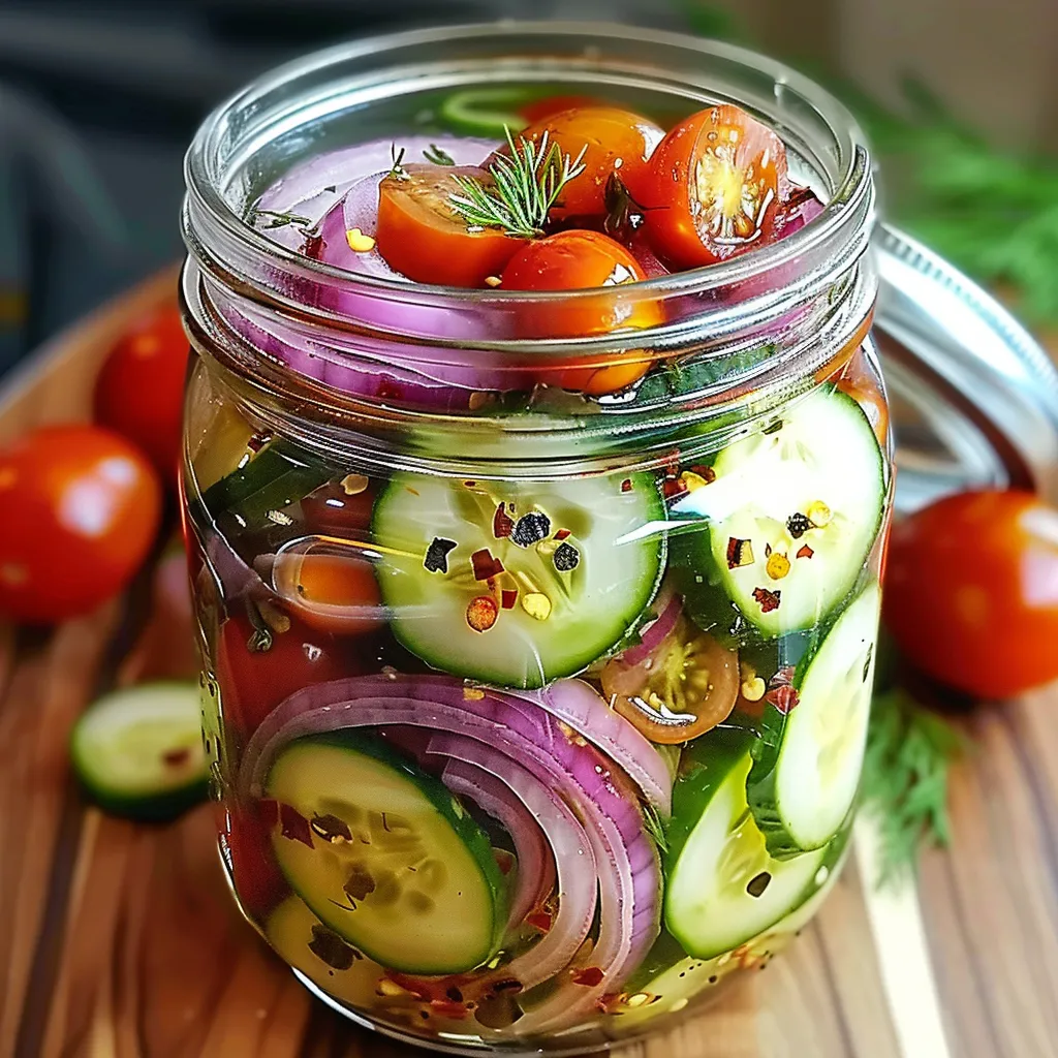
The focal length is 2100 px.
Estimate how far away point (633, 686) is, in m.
0.239
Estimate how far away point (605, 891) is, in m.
0.247
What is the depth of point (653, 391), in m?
0.235
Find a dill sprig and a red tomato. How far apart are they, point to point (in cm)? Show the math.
Dill sprig: at (907, 781), depth ≈ 31.9 cm
Red tomato: at (147, 387), depth ≈ 37.9 cm
Offset in the image plane ≈ 14.2 cm
Depth offset = 37.9 - 31.9 = 6.0 cm
Distance = √(offset in the image plane² + depth offset²) = √(14.2² + 6.0²) = 15.4 cm
